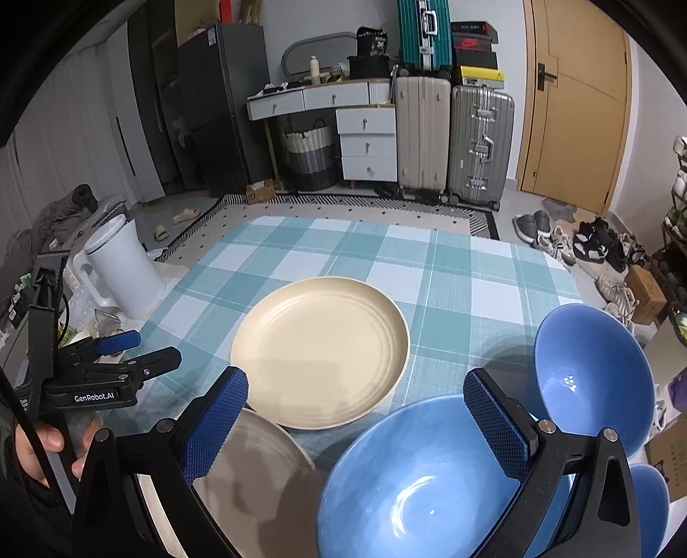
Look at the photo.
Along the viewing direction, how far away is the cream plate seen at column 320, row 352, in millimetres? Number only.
318

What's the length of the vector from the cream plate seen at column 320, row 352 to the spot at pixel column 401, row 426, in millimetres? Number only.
167

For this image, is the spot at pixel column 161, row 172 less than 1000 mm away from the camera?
nope

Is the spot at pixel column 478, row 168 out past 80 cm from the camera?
yep

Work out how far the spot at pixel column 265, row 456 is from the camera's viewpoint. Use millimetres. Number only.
218

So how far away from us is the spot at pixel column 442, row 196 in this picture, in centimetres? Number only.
161

